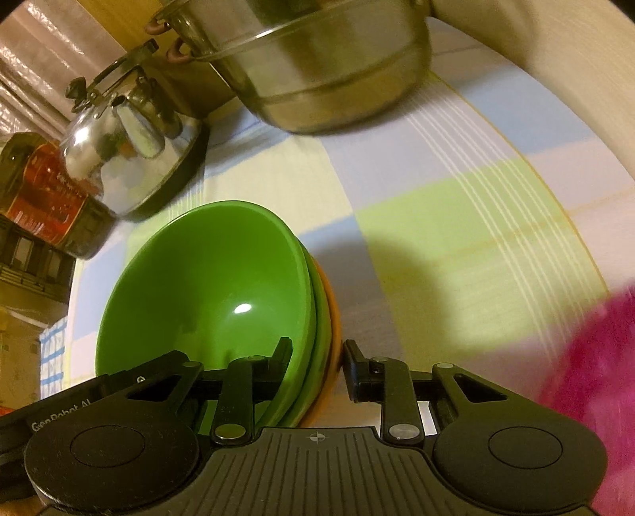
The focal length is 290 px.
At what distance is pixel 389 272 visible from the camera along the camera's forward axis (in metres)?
0.231

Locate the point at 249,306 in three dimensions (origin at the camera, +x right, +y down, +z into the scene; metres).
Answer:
(-0.041, 0.021, 0.182)

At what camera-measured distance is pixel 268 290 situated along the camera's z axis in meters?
0.172

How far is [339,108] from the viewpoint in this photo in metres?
0.274

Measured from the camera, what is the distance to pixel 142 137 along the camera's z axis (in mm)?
288

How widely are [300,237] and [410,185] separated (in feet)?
0.373

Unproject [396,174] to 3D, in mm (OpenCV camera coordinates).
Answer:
(77, -93, 263)

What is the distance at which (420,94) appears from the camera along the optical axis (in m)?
0.293

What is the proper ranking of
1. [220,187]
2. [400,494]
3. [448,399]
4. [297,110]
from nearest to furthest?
1. [400,494]
2. [448,399]
3. [297,110]
4. [220,187]

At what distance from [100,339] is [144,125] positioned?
0.876 feet

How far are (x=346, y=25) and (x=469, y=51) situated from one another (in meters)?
0.247

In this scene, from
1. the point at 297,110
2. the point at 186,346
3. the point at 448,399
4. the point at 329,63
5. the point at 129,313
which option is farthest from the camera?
the point at 297,110

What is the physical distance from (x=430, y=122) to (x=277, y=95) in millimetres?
164

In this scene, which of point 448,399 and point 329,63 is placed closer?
point 448,399

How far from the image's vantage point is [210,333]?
18.6 centimetres

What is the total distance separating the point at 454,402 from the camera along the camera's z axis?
0.065m

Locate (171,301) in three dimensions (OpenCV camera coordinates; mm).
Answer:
(-95, 19, 177)

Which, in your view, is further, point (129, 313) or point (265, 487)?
point (129, 313)

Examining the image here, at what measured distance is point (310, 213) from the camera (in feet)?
0.935

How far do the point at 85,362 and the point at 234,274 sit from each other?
0.396 meters

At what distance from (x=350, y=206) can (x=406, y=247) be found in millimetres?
69

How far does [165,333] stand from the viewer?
0.573 ft

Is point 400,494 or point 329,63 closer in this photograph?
point 400,494
